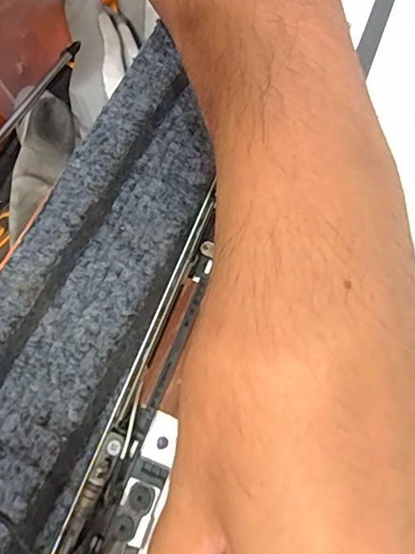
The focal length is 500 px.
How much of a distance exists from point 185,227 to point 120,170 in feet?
0.114

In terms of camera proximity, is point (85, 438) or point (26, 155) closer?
point (85, 438)

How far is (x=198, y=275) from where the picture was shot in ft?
0.626

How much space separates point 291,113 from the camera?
11.9 cm

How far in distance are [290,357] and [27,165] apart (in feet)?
0.758

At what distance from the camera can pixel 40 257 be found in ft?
0.638

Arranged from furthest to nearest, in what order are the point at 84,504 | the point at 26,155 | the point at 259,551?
the point at 26,155
the point at 84,504
the point at 259,551

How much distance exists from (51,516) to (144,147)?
128 mm

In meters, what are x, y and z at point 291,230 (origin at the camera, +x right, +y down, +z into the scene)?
(0.019, -0.011, 0.115)

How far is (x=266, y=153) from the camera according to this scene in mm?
118

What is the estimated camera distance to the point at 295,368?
0.370 feet

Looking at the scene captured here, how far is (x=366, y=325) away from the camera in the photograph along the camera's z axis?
115 mm

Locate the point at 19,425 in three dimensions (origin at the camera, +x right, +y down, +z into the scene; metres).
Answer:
(-0.062, 0.047, 0.188)

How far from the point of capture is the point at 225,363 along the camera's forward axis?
0.122m

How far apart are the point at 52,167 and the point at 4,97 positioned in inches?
2.85

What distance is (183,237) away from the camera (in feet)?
0.637

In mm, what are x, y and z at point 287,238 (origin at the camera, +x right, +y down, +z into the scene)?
(18, -9, 115)

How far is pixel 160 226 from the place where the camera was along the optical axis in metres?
0.195

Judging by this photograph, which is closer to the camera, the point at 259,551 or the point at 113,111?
the point at 259,551

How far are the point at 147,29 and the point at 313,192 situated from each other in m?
0.264

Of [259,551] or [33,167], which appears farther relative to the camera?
[33,167]

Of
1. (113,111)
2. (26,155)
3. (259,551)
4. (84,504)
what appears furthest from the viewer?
(26,155)
